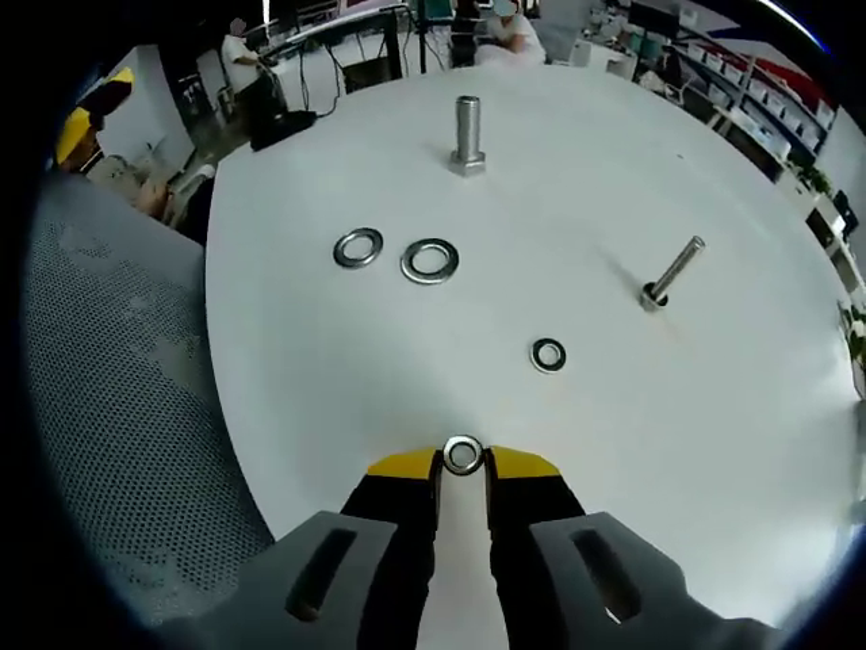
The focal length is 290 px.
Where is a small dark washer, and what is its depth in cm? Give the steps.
Location: (547, 355)
Endpoints: (548, 337), (548, 373)
Span in pixels = 373 - 337 = 36 px
True span ~ 1.9 cm
Distance = focal length * true span / span in pixels = 290 * 1.9 / 36 = 15.3 cm
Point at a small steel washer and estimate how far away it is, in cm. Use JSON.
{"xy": [462, 455], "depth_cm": 12.2}
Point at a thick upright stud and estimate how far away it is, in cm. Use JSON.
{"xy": [467, 133], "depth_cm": 19.0}
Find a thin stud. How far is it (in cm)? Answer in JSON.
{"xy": [673, 271], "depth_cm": 12.7}
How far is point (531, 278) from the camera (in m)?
0.167
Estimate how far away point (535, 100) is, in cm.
32.7
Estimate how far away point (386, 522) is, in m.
0.061
